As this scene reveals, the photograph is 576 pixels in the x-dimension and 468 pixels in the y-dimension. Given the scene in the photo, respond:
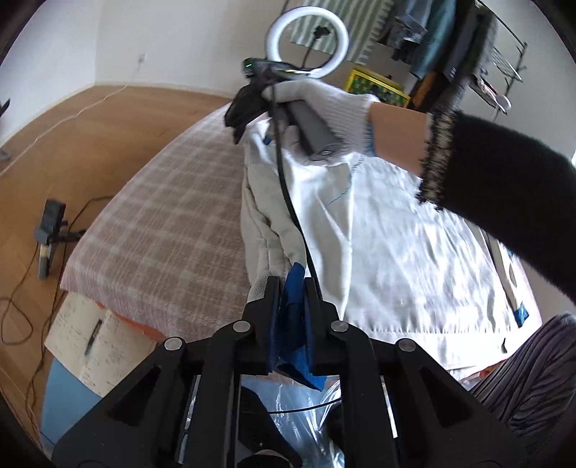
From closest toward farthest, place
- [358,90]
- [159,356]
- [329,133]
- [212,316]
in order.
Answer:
[159,356]
[212,316]
[329,133]
[358,90]

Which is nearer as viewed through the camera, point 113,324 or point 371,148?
point 371,148

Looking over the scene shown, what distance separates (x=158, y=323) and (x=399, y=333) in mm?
231

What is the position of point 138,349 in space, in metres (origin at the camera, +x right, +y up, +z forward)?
(-0.297, -0.239, 0.314)

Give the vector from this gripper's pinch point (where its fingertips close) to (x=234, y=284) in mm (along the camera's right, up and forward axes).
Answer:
(-50, -18, 68)

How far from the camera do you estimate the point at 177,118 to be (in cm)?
101.2

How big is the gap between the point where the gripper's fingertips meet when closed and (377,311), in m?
0.121

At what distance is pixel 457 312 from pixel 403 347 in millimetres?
253

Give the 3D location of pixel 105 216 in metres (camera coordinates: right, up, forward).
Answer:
(-0.231, 0.014, 0.208)

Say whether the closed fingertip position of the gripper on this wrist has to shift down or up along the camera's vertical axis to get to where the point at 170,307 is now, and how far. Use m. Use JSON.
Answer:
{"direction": "down", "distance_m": 0.036}

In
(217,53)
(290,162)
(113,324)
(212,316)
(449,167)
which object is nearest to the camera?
(449,167)

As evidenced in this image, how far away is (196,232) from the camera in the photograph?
229 millimetres

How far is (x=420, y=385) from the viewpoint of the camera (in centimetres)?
4.3

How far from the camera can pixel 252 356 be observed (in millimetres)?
64

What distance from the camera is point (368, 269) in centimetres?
23.6

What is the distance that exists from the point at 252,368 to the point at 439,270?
31.4 centimetres

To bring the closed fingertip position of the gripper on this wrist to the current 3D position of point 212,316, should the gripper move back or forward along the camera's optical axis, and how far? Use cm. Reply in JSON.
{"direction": "forward", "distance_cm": 4.2}

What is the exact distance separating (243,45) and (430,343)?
1766mm

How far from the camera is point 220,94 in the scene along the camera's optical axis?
1420mm

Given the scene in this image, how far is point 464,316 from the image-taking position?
0.215m

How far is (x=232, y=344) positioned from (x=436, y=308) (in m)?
0.255

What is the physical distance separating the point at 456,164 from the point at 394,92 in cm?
106.0

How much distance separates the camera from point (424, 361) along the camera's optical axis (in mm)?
52

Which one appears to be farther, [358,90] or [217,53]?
[217,53]

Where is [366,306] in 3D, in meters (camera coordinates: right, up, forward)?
(0.076, -0.077, 0.200)

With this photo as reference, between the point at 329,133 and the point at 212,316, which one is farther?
the point at 329,133

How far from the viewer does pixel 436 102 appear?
781 millimetres
